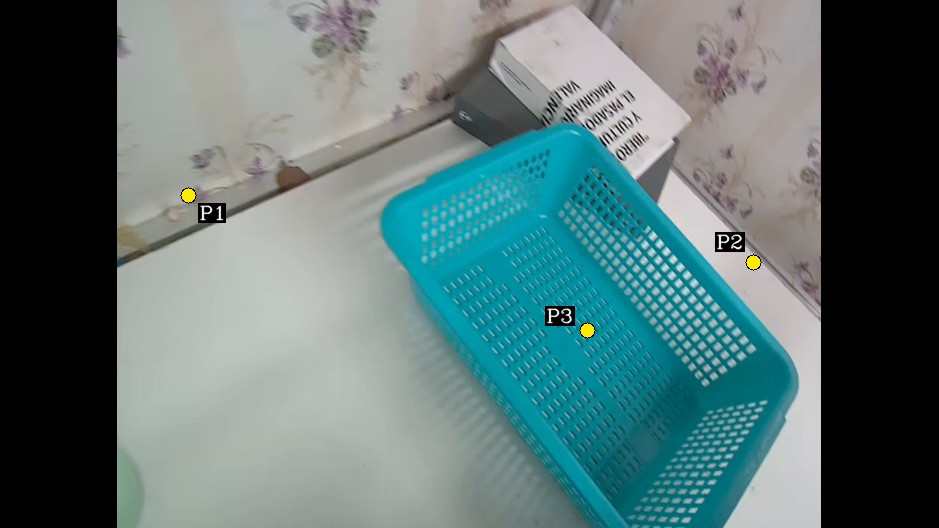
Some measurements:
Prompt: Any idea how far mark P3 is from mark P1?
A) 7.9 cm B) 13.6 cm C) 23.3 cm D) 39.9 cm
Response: D)

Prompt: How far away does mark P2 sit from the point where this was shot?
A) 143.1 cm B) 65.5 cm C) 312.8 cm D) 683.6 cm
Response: B)

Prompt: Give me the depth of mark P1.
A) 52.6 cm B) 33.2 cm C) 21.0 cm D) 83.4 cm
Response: A)

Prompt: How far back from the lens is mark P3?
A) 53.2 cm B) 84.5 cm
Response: A)

